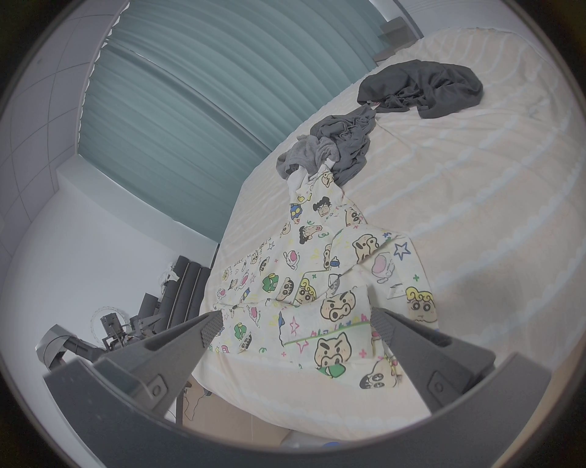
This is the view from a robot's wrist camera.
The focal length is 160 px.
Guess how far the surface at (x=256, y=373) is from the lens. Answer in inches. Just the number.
9.7
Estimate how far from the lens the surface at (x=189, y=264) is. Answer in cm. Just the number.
189.9
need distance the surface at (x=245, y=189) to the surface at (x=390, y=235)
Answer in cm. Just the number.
113.0
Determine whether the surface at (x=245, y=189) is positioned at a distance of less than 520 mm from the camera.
Nope
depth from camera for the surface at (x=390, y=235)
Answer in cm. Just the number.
19.6
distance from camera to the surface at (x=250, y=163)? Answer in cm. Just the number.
152.6
